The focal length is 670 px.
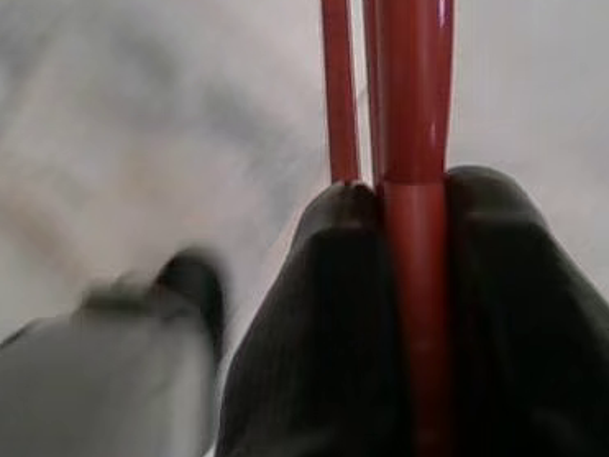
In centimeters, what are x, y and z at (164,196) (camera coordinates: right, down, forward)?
(-13.2, -3.1, 63.4)

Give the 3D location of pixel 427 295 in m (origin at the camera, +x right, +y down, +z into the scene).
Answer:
(0.014, 0.007, 0.074)

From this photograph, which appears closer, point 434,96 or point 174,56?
point 434,96

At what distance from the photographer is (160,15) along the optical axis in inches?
24.32

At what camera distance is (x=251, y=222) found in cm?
63.6

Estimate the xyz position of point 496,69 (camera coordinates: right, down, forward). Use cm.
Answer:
(18.6, -15.3, 63.1)

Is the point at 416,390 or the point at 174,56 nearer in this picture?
the point at 416,390

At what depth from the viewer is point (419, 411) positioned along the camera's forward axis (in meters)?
0.073

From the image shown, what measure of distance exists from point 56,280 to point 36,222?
0.058 m

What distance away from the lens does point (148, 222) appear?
637mm

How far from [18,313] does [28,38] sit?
262mm

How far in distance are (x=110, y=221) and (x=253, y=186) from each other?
0.140 metres

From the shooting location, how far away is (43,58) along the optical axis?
0.622m

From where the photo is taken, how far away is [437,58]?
75 millimetres

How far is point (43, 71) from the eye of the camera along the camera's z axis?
0.623 m

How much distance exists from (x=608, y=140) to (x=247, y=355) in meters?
0.661

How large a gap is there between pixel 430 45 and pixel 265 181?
1.842 ft

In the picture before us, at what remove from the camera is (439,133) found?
0.077m

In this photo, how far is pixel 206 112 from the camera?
0.626 metres

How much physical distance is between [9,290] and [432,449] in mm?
644

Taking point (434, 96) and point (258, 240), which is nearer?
point (434, 96)
